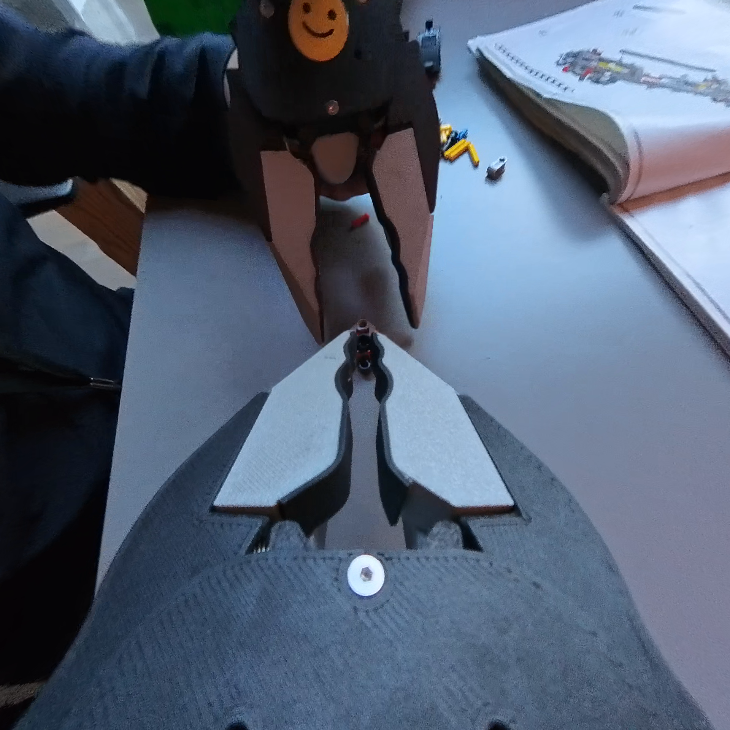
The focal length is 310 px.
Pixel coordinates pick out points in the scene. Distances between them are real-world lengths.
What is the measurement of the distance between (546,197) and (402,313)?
0.143m

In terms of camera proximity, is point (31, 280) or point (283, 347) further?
point (31, 280)

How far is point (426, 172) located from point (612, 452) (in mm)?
171

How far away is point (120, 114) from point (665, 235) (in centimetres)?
39.6

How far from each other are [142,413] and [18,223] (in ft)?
0.669

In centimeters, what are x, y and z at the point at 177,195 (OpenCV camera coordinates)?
(-18.1, -16.4, 29.6)

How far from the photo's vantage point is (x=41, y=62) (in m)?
0.225

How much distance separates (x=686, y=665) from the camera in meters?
0.121

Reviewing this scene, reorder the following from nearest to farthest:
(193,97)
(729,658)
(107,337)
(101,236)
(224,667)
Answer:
(224,667), (729,658), (193,97), (107,337), (101,236)

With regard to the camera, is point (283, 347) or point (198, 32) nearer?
point (283, 347)

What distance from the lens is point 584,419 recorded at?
0.163 m

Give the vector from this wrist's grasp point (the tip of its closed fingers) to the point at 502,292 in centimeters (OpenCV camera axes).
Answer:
(9.1, -3.4, 4.9)

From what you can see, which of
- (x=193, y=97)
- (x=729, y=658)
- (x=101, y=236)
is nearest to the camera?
(x=729, y=658)

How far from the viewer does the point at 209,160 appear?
25.6 centimetres

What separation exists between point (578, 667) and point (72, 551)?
331mm

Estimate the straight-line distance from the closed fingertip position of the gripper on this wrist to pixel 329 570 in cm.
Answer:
11.3

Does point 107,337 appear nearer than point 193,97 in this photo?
No

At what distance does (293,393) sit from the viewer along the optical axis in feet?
0.315

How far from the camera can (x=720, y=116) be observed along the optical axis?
0.190 meters

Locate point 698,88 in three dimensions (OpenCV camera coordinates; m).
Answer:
(0.240, -0.199, 0.221)

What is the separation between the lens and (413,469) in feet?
0.235

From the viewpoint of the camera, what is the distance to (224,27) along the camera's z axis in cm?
36.3

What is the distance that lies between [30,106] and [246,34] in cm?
23.6

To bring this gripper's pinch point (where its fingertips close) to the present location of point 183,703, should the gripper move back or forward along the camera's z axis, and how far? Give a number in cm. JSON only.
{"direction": "back", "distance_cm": 11.5}

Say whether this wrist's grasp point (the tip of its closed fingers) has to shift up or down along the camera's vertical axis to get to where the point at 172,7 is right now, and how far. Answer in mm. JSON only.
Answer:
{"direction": "up", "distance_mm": 387}

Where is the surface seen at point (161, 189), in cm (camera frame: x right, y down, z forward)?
(-19.3, -16.5, 28.9)

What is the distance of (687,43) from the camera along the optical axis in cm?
25.8
